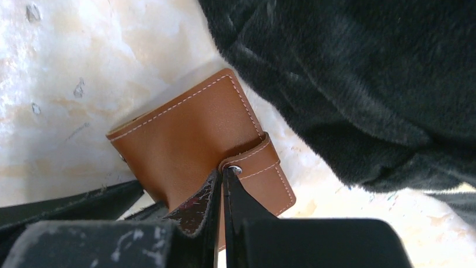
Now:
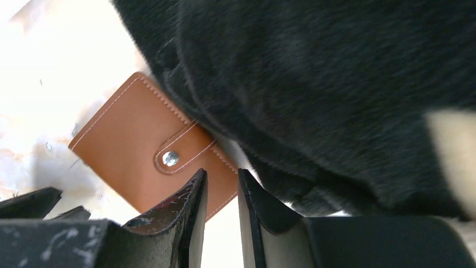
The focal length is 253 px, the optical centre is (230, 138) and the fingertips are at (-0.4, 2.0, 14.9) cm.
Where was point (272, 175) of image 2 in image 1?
[353, 151]
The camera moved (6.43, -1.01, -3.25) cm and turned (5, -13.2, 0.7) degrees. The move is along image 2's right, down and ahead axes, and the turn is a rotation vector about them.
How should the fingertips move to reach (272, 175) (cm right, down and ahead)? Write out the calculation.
Same point in image 1: (353, 151)
Lens distortion: small
With the camera's turn undone = (353, 151) rotated by (-5, 13.2, -0.7) degrees = (438, 175)
Shift in x = 438 - 272 = 166 px
Pixels from centre = 438 - 230 = 208 px
Depth = (focal length × move right - pixels from centre × move ahead) / shift = (253 × 6.43 - 208 × (-3.25)) / 166 = (1626.79 - (-676)) / 166 = 2302.79 / 166 = 13.9 cm
Right of the camera = (x - centre x) × depth / focal length = (272 - 230) × 13.9 / 253 = 2.3 cm
Down from the camera = (y - centre y) × depth / focal length = (175 - 138) × 13.9 / 253 = 2.0 cm
Offset = (right, down, depth) - fingertips = (2.3, 2.0, 13.9) - (-0.4, 2.0, 14.9) = (2.7, 0.0, -1.0) cm
Between the fingers? maybe
